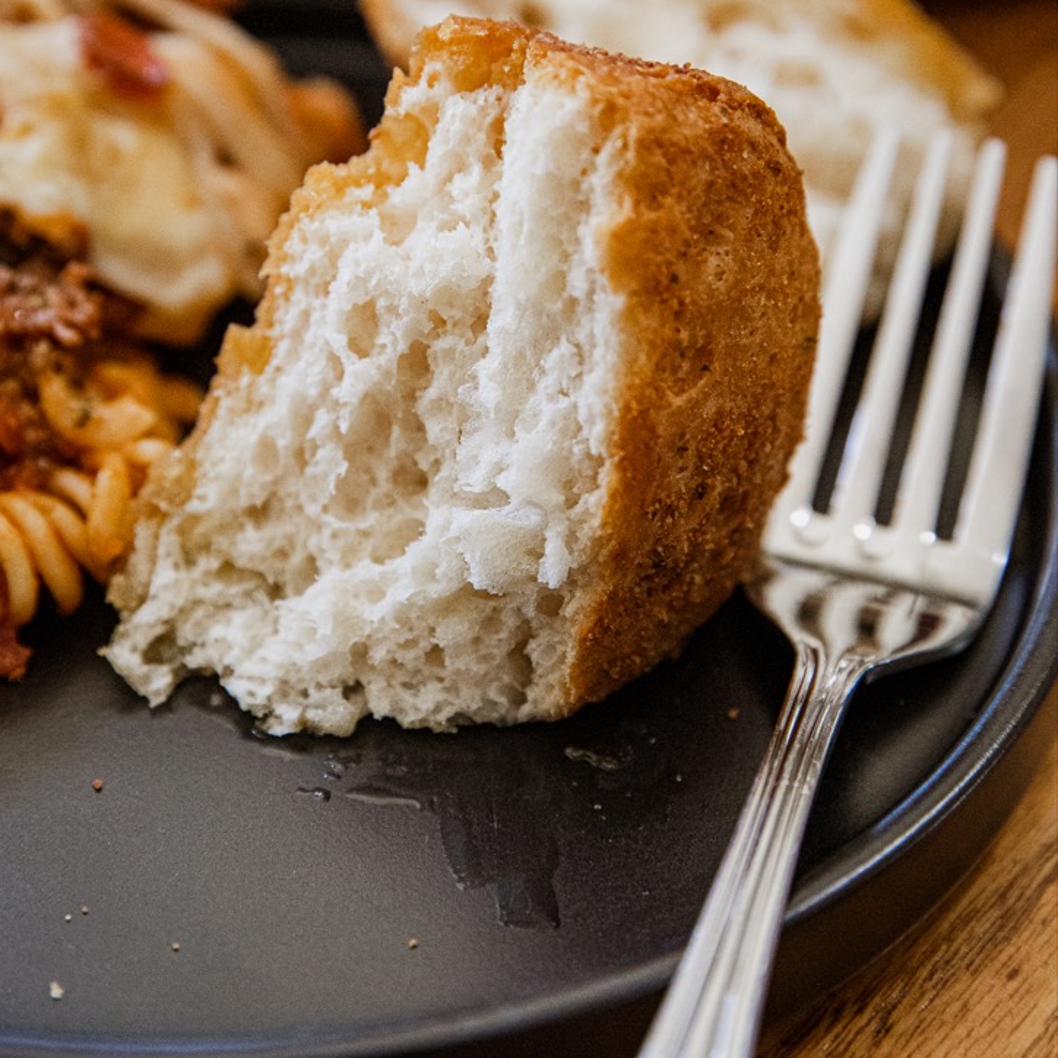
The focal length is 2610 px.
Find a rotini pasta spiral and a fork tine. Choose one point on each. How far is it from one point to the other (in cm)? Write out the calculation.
Rotini pasta spiral: pixel (41, 518), depth ~ 26.1 cm
Fork tine: pixel (952, 351), depth ~ 28.7 cm
Gap across the image ~ 9.7 cm
Depth gap = 28.7 - 26.1 = 2.6 cm
Distance = sqrt(gap across the image**2 + depth gap**2) = sqrt(9.7**2 + 2.6**2) = 10.0 cm
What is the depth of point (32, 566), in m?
0.258
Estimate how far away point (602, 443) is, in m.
0.234
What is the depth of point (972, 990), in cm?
23.0
